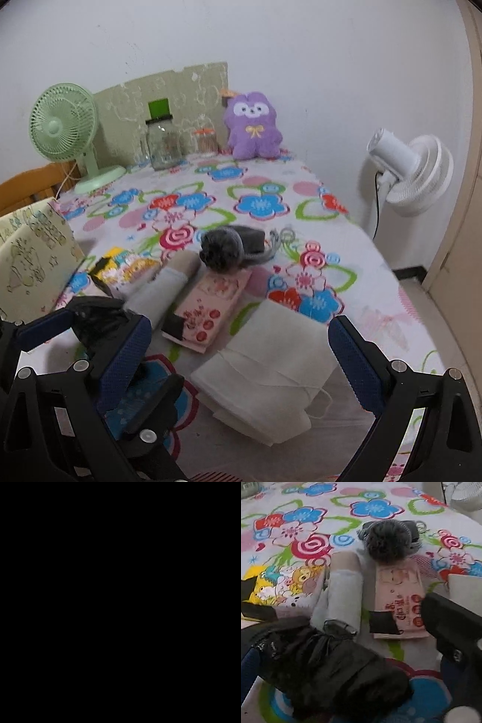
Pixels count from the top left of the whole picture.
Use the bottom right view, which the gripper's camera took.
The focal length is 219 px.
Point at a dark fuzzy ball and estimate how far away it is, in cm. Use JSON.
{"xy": [387, 542], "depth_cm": 18.4}
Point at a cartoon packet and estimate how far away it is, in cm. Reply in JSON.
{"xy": [279, 592], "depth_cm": 16.3}
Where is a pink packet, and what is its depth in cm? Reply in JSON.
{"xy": [400, 600], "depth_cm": 16.4}
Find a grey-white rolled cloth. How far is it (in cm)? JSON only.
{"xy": [345, 592], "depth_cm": 16.5}
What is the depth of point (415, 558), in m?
0.22
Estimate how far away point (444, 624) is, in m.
0.08
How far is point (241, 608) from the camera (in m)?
0.16
